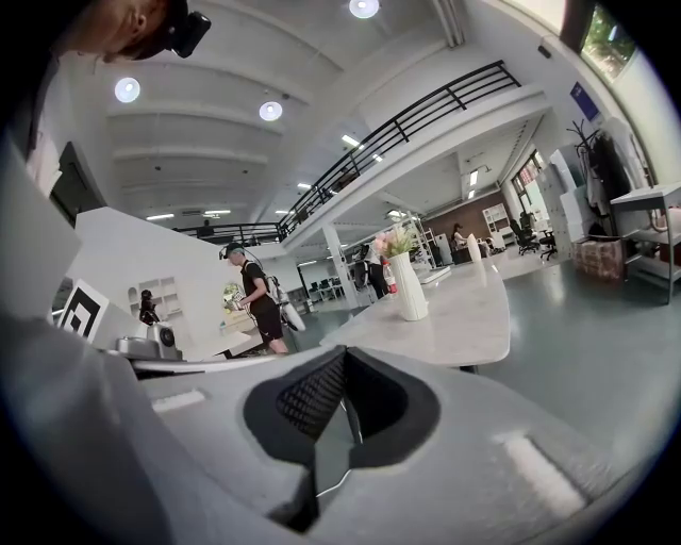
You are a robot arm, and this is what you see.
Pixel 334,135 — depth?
I'd say 405.5 centimetres.
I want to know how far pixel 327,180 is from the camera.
I'd estimate 424.3 centimetres.
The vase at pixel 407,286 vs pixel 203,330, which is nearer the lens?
The vase at pixel 407,286 is nearer.
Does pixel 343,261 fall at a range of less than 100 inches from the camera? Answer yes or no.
no
